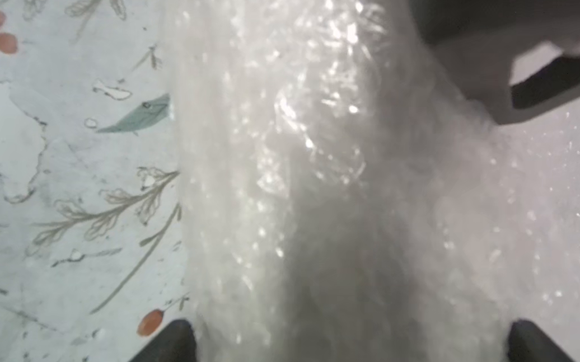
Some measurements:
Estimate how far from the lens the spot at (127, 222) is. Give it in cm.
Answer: ~13.1 cm
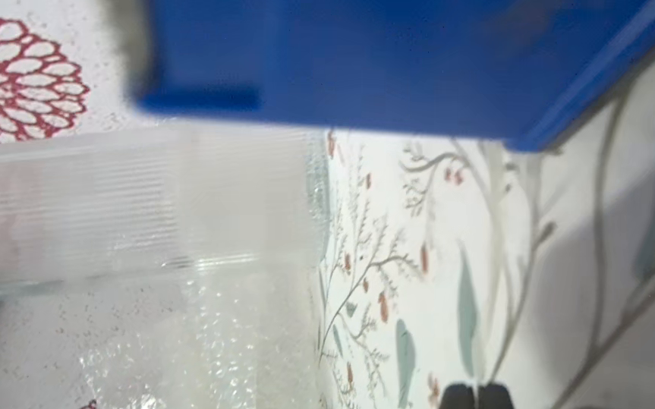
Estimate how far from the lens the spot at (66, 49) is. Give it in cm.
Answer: ~58.3 cm
